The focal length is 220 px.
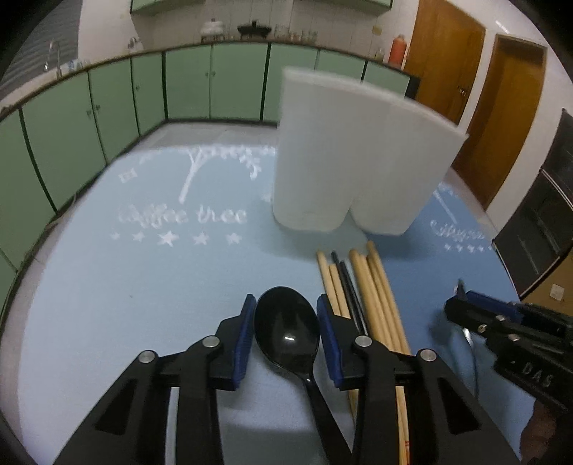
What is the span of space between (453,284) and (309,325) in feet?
0.554

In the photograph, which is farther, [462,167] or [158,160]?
[462,167]

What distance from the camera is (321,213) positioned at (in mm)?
173

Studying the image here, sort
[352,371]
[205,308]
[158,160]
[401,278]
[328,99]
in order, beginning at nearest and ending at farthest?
[352,371] < [328,99] < [205,308] < [401,278] < [158,160]

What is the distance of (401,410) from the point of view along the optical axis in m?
0.088

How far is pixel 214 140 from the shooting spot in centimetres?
141.1

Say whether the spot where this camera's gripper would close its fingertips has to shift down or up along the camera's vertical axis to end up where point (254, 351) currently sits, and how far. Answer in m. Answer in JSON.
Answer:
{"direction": "down", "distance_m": 0.029}

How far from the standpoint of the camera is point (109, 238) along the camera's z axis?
15.1cm

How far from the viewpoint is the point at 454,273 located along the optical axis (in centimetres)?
17.9

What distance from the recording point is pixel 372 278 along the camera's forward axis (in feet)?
0.534

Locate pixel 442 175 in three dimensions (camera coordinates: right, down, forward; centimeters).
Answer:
(13.3, -5.8, 14.6)

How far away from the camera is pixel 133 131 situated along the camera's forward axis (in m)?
1.208

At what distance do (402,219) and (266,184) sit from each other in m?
0.141

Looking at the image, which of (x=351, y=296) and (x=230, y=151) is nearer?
(x=351, y=296)

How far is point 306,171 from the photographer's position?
142mm

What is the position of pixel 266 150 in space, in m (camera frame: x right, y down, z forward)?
(-0.026, -0.122, 0.270)

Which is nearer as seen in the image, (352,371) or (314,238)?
(352,371)

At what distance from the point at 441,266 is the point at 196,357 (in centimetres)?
22.5

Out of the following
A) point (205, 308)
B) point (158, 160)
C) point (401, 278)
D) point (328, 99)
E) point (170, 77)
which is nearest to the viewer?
point (328, 99)

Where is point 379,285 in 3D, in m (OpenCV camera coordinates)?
(0.071, 0.033, 0.155)

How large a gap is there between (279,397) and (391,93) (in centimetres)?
192.1

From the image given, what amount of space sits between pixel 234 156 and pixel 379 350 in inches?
10.10

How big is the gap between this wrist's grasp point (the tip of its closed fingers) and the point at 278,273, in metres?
0.029

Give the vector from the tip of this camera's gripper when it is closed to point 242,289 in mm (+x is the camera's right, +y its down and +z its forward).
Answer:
(-29, -4, 13)

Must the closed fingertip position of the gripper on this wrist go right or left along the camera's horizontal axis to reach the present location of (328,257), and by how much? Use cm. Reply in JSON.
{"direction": "right", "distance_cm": 3.4}

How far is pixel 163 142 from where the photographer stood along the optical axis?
1354 mm

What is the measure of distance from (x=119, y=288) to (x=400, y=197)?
23.4 centimetres
